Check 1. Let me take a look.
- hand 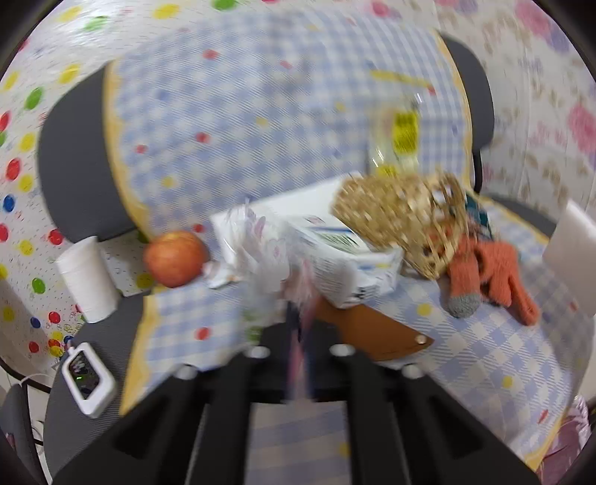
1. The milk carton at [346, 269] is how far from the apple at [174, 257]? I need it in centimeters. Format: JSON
{"result_cm": 19.8}
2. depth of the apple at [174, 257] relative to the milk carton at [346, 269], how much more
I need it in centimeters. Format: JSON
{"result_cm": 8.5}
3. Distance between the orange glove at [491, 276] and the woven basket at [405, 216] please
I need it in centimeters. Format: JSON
{"result_cm": 9.8}
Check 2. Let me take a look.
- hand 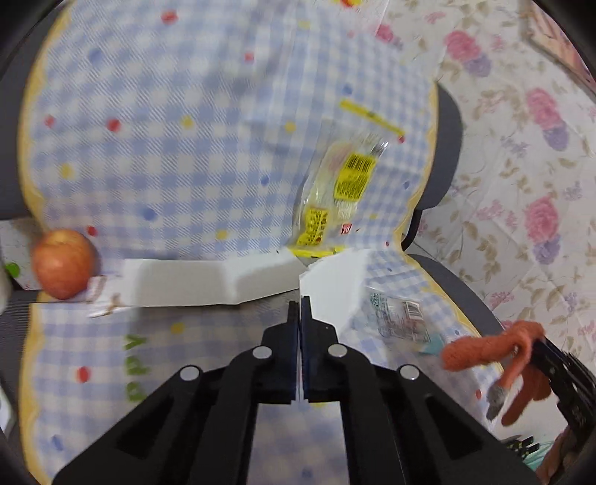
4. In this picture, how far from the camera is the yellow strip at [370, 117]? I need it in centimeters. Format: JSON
{"result_cm": 21.5}
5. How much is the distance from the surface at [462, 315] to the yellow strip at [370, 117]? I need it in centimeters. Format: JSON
{"result_cm": 33.0}
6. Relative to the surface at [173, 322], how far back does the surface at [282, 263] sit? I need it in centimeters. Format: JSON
{"result_cm": 11.2}
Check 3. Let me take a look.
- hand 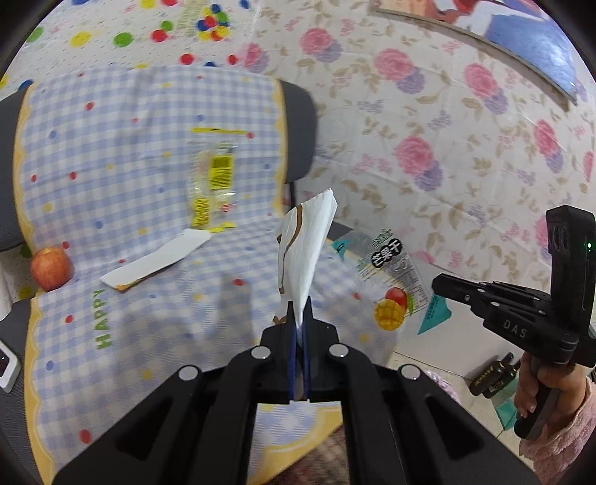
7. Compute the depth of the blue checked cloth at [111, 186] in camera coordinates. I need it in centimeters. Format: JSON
{"result_cm": 27.0}
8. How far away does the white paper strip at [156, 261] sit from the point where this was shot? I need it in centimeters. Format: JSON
{"result_cm": 32.2}
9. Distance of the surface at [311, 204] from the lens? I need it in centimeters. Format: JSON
{"result_cm": 14.4}
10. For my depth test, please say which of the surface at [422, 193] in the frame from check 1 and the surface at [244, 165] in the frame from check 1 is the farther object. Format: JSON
{"result": "surface at [244, 165] in the frame from check 1"}
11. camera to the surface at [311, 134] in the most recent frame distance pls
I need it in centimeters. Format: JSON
{"result_cm": 53.9}
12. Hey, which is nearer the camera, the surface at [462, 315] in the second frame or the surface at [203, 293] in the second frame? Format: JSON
{"result": "surface at [203, 293] in the second frame"}
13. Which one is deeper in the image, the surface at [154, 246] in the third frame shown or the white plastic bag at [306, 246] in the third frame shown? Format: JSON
{"result": "surface at [154, 246] in the third frame shown"}
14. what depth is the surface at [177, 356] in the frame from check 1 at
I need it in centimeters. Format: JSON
{"result_cm": 18.0}
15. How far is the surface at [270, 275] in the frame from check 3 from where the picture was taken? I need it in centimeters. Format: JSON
{"result_cm": 34.7}
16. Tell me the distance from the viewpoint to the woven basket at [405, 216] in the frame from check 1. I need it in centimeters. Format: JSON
{"result_cm": 16.3}
